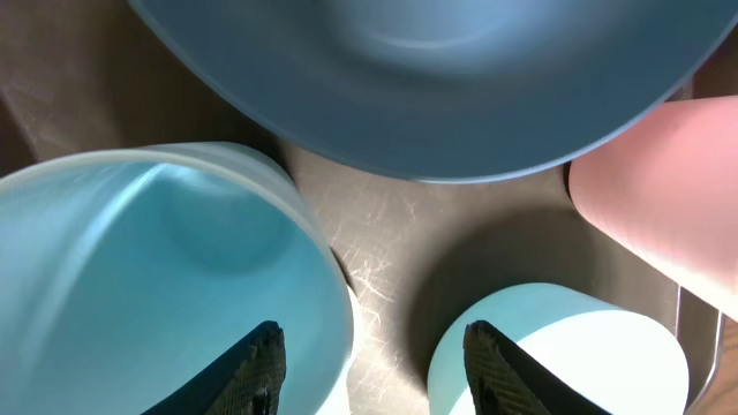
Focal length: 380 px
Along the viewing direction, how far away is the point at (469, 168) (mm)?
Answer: It's roughly 115 mm from the lens.
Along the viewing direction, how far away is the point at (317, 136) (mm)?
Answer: It's roughly 104 mm from the lens.
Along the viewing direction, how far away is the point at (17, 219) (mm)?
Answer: It's roughly 69 mm from the lens.
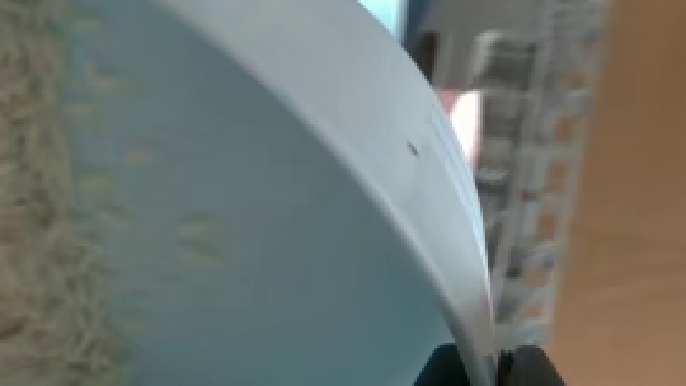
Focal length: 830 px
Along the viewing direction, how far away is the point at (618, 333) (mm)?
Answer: It's roughly 1100 mm from the lens.
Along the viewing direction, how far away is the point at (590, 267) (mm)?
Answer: It's roughly 1114 mm from the lens.
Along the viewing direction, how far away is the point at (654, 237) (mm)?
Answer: It's roughly 1084 mm from the lens.
